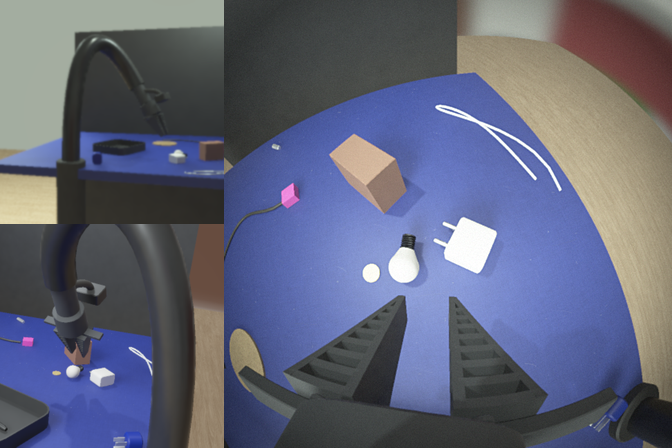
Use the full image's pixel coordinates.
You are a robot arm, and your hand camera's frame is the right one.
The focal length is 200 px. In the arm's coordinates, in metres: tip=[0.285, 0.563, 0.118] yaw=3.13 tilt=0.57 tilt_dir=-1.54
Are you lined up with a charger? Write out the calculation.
Charger: pixel (468, 244)
Where the gripper would land: (437, 308)
Offset right in the image ≈ 0.028 m
Offset up in the image ≈ 0.054 m
Image right, in the arm's axes = (cos(yaw), sin(yaw)) = (cos(3.13), sin(3.13)) = (-1.000, 0.012)
Image up, in the arm's axes = (-sin(yaw), cos(yaw)) = (-0.012, -1.000)
Move = offset right * image right + offset up * image up = 0.028 * (-1.000, 0.012) + 0.054 * (-0.012, -1.000) = (-0.029, -0.054) m
Goal = tip + move = (0.285, 0.563) + (-0.029, -0.054) = (0.256, 0.509) m
Length of the move = sqrt((-0.029)^2 + (-0.054)^2) = 0.061 m
Lined up (within 0.02 m)? 0.061 >= 0.02, so no
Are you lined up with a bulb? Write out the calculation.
Bulb: pixel (405, 261)
Where the gripper would land: (437, 308)
Offset right in the image ≈ -0.025 m
Offset up in the image ≈ 0.040 m
Image right, in the arm's axes = (cos(yaw), sin(yaw)) = (cos(3.13), sin(3.13)) = (-1.000, 0.012)
Image up, in the arm's axes = (-sin(yaw), cos(yaw)) = (-0.012, -1.000)
Move = offset right * image right + offset up * image up = -0.025 * (-1.000, 0.012) + 0.040 * (-0.012, -1.000) = (0.025, -0.040) m
Goal = tip + move = (0.285, 0.563) + (0.025, -0.040) = (0.310, 0.523) m
Length of the move = sqrt(0.025^2 + (-0.040)^2) = 0.047 m
Lined up (within 0.02 m)? 0.047 >= 0.02, so no
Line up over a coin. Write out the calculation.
Coin: pixel (371, 273)
Where the gripper would land: (437, 308)
Offset right in the image ≈ -0.066 m
Offset up in the image ≈ 0.031 m
Image right, in the arm's axes = (cos(yaw), sin(yaw)) = (cos(3.13), sin(3.13)) = (-1.000, 0.012)
Image up, in the arm's axes = (-sin(yaw), cos(yaw)) = (-0.012, -1.000)
Move = offset right * image right + offset up * image up = -0.066 * (-1.000, 0.012) + 0.031 * (-0.012, -1.000) = (0.066, -0.032) m
Goal = tip + move = (0.285, 0.563) + (0.066, -0.032) = (0.351, 0.531) m
Length of the move = sqrt(0.066^2 + (-0.032)^2) = 0.073 m
Lined up to begin with (within 0.02 m)? 0.073 >= 0.02, so no
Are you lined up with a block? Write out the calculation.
Block: pixel (369, 171)
Where the gripper would land: (437, 308)
Offset right in the image ≈ -0.059 m
Offset up in the image ≈ 0.113 m
Image right, in the arm's axes = (cos(yaw), sin(yaw)) = (cos(3.13), sin(3.13)) = (-1.000, 0.012)
Image up, in the arm's axes = (-sin(yaw), cos(yaw)) = (-0.012, -1.000)
Move = offset right * image right + offset up * image up = -0.059 * (-1.000, 0.012) + 0.113 * (-0.012, -1.000) = (0.058, -0.114) m
Goal = tip + move = (0.285, 0.563) + (0.058, -0.114) = (0.343, 0.449) m
Length of the move = sqrt(0.058^2 + (-0.114)^2) = 0.128 m
Lined up (within 0.02 m)? 0.128 >= 0.02, so no
